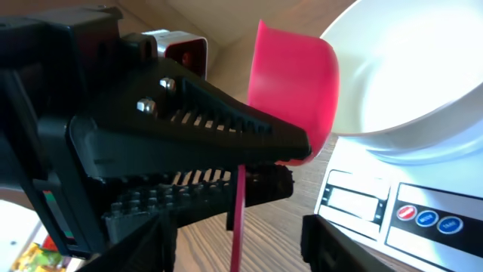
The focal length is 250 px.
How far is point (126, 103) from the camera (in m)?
0.082
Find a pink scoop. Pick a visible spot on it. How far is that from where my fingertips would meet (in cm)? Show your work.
Where the fingertips would meet: pixel (238, 225), depth: about 9.5 cm
Pink scoop: pixel (294, 75), depth: about 12.3 cm
Ahead = object depth - fingertip depth = 12.3 - 9.5 = 2.8 cm
Right of the fingertips: about 2.8 cm
Down from the fingertips: about -6.5 cm
Total distance = sqrt(ahead^2 + right^2 + down^2) = sqrt(2.8^2 + 2.8^2 + (-6.5)^2) = 7.6 cm
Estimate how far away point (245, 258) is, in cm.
34.9
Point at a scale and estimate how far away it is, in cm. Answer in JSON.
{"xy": [406, 208], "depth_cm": 20.2}
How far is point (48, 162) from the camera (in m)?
0.081
